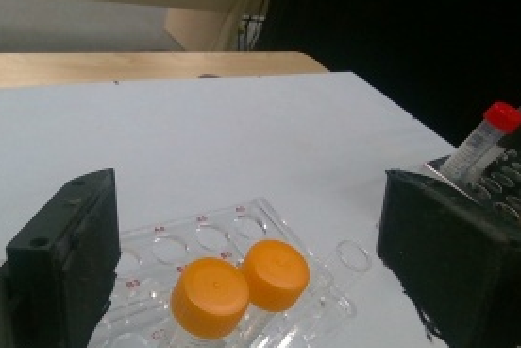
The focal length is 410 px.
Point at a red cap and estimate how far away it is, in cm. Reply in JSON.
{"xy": [503, 116], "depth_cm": 27.5}
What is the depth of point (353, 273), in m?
0.164
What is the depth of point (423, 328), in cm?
28.9
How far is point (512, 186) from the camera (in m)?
0.327
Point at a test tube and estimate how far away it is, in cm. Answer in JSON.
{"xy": [208, 303], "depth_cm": 11.0}
